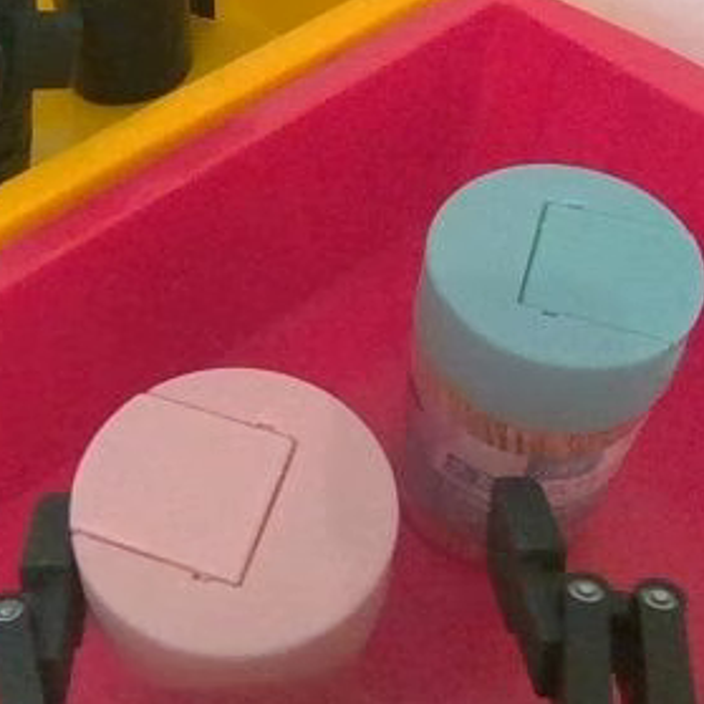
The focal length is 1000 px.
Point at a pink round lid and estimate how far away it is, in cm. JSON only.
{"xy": [230, 495], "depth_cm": 15.5}
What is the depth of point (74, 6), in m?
0.289
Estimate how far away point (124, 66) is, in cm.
30.4
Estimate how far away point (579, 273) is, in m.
0.166
